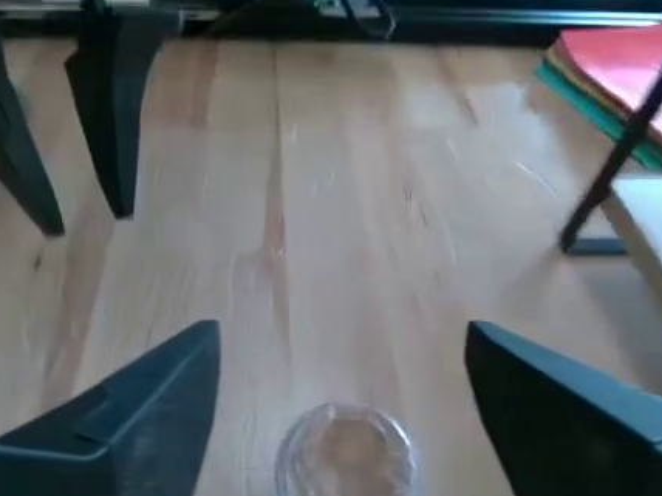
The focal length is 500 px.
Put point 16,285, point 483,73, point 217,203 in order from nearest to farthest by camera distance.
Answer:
point 16,285 → point 217,203 → point 483,73

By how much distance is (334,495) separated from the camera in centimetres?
12.2

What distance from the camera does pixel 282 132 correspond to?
31.3cm

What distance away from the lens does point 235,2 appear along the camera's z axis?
20.8cm

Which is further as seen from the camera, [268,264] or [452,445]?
[268,264]

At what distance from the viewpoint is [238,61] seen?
364mm

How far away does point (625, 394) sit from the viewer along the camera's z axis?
7.4cm

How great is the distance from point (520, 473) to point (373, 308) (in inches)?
5.78

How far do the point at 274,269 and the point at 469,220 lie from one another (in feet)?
0.36

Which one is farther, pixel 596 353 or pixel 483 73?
pixel 483 73

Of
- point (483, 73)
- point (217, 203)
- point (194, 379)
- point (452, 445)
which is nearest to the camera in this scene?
point (194, 379)

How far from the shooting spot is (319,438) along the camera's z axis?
0.13m

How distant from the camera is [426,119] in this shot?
0.34m

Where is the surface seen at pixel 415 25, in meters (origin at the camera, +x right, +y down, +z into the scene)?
(0.065, -0.173, 0.397)

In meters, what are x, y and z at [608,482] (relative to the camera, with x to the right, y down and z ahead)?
(0.036, 0.030, 0.067)

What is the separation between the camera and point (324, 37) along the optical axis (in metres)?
0.39

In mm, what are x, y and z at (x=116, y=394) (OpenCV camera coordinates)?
(-30, 21, 69)

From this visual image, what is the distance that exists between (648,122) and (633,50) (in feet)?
0.70

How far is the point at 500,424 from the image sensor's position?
9.3 cm

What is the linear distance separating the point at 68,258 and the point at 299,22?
0.25 meters

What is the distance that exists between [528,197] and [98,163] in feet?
0.75

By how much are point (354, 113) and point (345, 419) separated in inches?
9.53

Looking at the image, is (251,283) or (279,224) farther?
(279,224)
